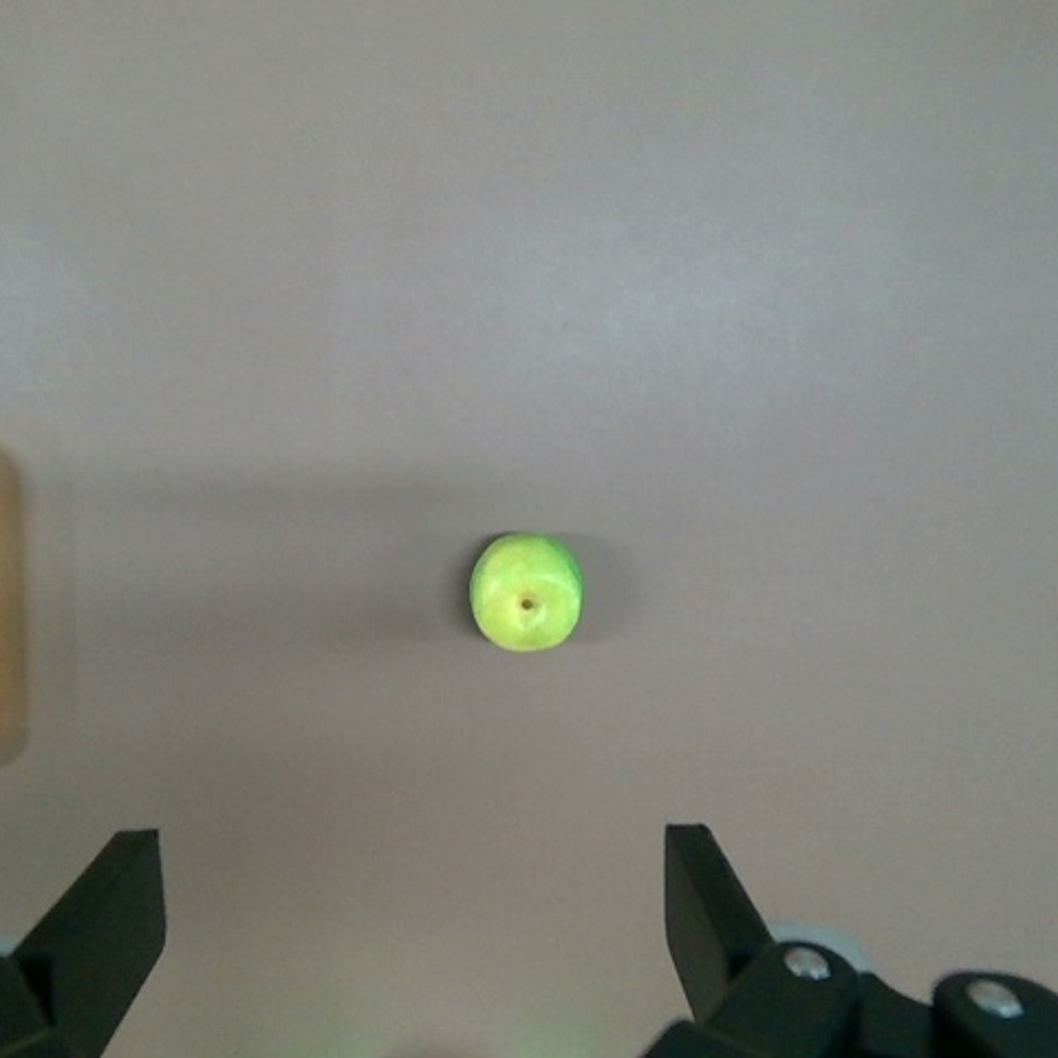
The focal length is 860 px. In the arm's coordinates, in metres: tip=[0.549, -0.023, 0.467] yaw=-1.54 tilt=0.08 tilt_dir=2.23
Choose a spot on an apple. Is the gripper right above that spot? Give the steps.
Apple: pixel (525, 583)
Where the gripper would land: (491, 508)
Gap right in the image: about 0.025 m
Gap up in the image: about -0.041 m
Image right, in the arm's axes = (cos(yaw), sin(yaw)) = (cos(-1.54), sin(-1.54)) = (0.031, -1.000)
Image up, in the arm's axes = (-sin(yaw), cos(yaw)) = (1.000, 0.031)
Move = gap right * image right + gap up * image up = 0.025 * (0.031, -1.000) + (-0.041) * (1.000, 0.031) = (-0.040, -0.026) m
Goal = tip + move = (0.549, -0.023) + (-0.040, -0.026) = (0.509, -0.049) m
Distance to move = sqrt((-0.040)^2 + (-0.026)^2) = 0.048 m
Lined up (within 0.02 m)? 0.048 >= 0.02, so no
